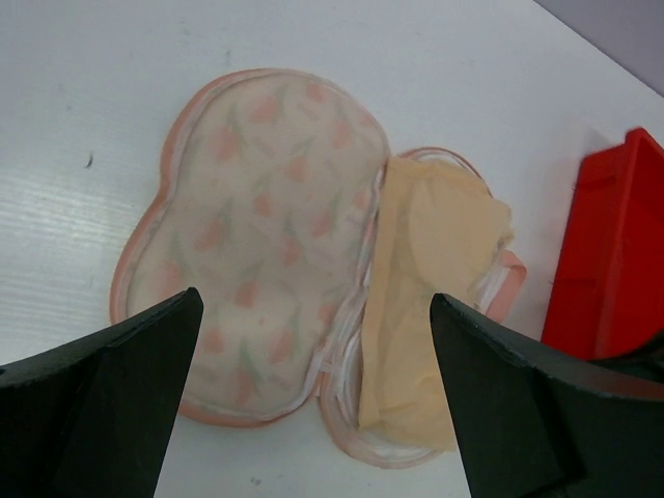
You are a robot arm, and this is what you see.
Between the spot at pixel [234, 343] and the spot at pixel [192, 298], the lens is nearest to the spot at pixel [192, 298].
From the viewpoint of this photo, the spot at pixel [87, 47] is 30 cm away.
In this image, the depth of the spot at pixel [414, 136] is roughly 44 cm.
Seen from the camera, of the spot at pixel [446, 317] and the spot at pixel [657, 150] the further one is the spot at pixel [657, 150].
As the crow flies, the spot at pixel [414, 136] to the spot at pixel [657, 150] is 34 cm.
The 3D distance between the spot at pixel [446, 317] and the spot at pixel [87, 47] comes to 32 cm.
